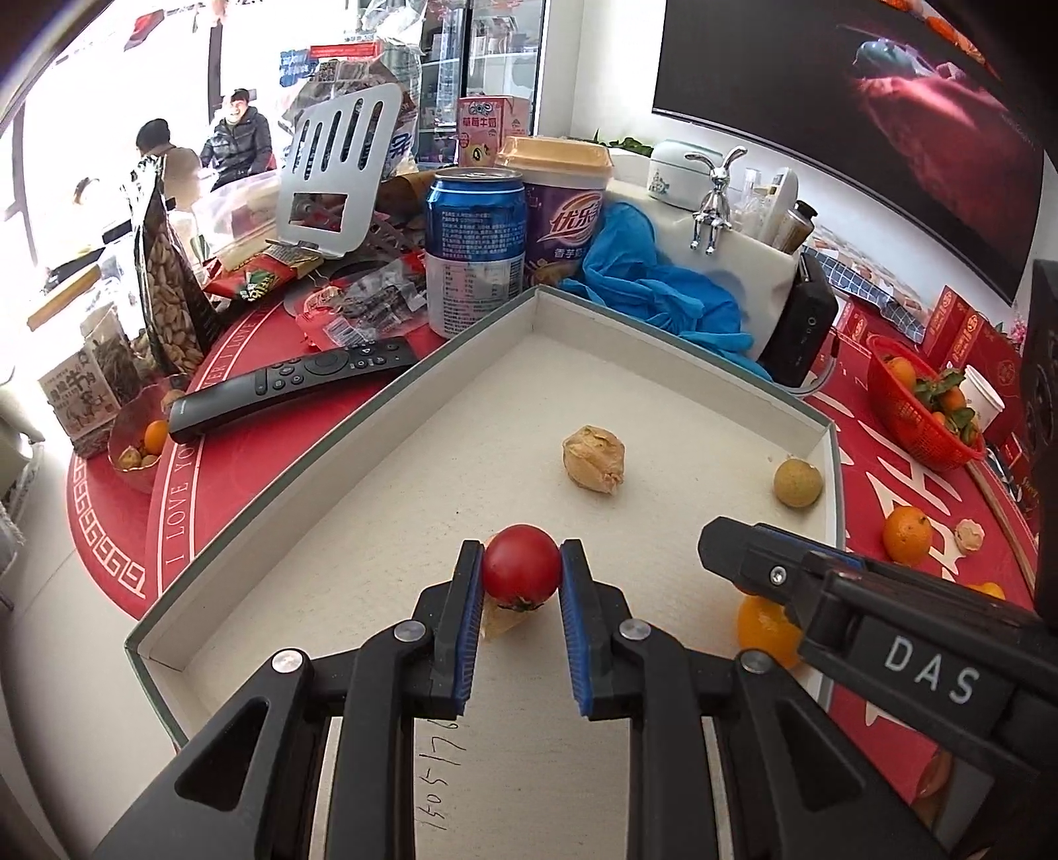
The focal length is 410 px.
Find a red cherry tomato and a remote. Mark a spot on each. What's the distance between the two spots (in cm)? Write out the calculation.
Red cherry tomato: pixel (523, 562), depth ≈ 10.5 cm
Remote: pixel (225, 401), depth ≈ 18.4 cm
Gap across the image ≈ 17.5 cm
Depth gap = 18.4 − 10.5 = 7.9 cm
Distance = √(gap across the image² + depth gap²) = √(17.5² + 7.9²) = 19.2 cm
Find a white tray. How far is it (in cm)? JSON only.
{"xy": [453, 455], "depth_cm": 18.8}
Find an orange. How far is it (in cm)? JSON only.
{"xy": [762, 622], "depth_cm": 11.5}
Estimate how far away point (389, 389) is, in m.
0.165
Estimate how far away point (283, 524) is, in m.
0.136
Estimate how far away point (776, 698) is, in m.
0.053
